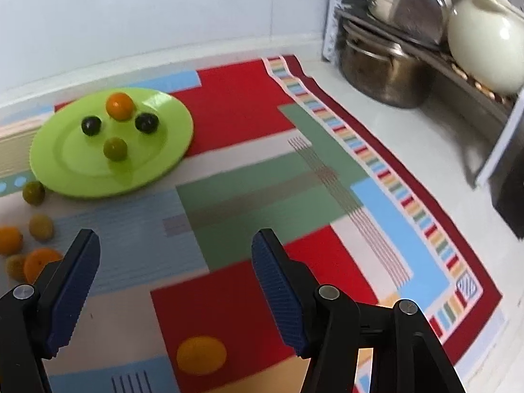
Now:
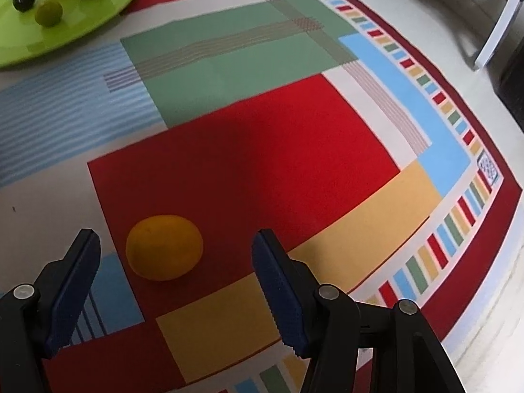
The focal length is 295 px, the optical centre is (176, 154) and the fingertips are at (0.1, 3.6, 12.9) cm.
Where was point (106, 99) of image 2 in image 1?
[164, 242]
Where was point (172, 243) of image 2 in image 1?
[206, 353]
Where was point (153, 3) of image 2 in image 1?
[203, 150]
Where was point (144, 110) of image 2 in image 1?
[193, 255]
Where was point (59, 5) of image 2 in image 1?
[124, 143]
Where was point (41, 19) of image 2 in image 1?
[108, 153]
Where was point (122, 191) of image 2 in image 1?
[175, 315]
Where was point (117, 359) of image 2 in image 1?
out of view
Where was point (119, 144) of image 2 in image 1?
[174, 280]
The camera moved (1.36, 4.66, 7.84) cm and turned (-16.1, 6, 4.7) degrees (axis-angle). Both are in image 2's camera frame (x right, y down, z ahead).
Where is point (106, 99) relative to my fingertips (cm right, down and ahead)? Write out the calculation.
Match in image 1: (164, 242)
Lens distortion: too large to triangulate
Estimated depth: about 20.3 cm
Right of the camera = (x - centre x) * depth / focal length = (106 - 176) * 20.3 / 295 = -4.8 cm
Down from the camera = (y - centre y) * depth / focal length = (99 - 154) * 20.3 / 295 = -3.8 cm
From the fingertips = (right, down, depth) - fingertips = (-4.8, -3.8, 20.3) - (0.1, 3.6, 12.9) = (-4.9, -7.4, 7.4) cm
Between the fingers? no
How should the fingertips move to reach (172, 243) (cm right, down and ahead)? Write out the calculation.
Match in image 1: (206, 353)
Lens distortion: too large to triangulate
Estimated depth: about 12.3 cm
Right of the camera: about -0.2 cm
Down from the camera: about 3.9 cm
From the fingertips = (right, down, depth) - fingertips = (-0.2, 3.9, 12.3) - (0.1, 3.6, 12.9) = (-0.3, 0.3, -0.6) cm
Between the fingers? yes
